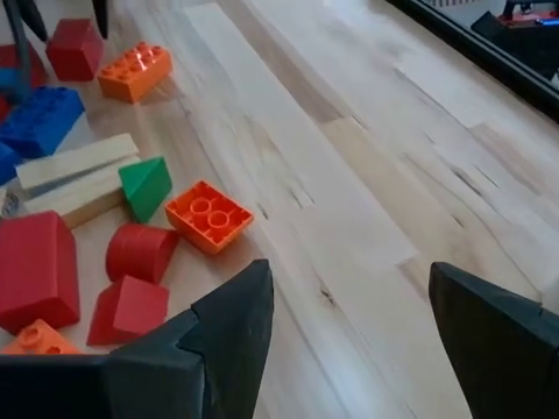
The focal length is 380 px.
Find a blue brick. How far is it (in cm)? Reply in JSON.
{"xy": [33, 129], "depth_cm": 26.8}
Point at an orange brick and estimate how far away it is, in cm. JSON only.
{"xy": [129, 77], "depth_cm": 32.5}
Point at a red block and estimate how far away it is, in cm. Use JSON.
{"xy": [36, 284], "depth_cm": 19.0}
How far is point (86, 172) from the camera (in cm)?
26.3
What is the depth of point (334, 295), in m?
0.234
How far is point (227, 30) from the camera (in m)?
0.433
